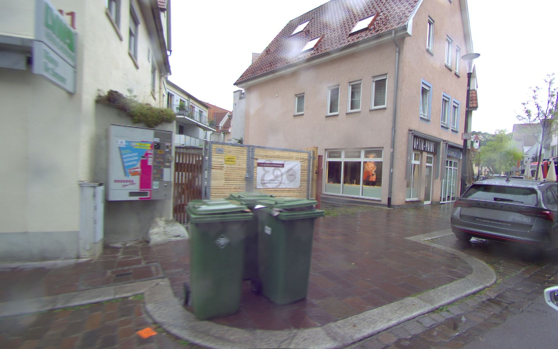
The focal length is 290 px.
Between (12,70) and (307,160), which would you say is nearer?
(12,70)

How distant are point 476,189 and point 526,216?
88cm

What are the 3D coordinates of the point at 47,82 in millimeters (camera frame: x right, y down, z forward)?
(-3209, -1241, 3924)

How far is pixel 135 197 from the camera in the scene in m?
4.93

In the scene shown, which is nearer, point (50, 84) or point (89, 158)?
point (50, 84)

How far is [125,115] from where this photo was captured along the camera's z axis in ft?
16.5

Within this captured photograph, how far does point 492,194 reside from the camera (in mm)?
5480

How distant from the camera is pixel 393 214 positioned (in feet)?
36.3

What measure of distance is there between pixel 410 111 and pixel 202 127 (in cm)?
3028

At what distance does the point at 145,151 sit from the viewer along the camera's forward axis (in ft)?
16.3

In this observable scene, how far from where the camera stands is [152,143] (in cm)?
507

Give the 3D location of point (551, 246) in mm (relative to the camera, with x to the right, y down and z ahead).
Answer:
(4633, 1149, 4908)

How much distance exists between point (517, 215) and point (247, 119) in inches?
583

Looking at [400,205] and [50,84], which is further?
[400,205]

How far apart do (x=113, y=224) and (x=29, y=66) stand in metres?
2.68

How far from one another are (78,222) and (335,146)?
10.5m

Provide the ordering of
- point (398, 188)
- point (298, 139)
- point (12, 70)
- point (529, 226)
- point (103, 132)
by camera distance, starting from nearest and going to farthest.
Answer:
point (12, 70) < point (103, 132) < point (529, 226) < point (398, 188) < point (298, 139)

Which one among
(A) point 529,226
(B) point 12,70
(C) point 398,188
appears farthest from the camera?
(C) point 398,188

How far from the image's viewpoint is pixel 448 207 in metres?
5.90

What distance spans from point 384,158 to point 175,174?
318 inches

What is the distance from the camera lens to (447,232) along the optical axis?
590cm

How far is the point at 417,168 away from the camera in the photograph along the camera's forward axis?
1239 centimetres

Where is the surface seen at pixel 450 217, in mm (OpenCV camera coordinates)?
(3589, 834, 6083)
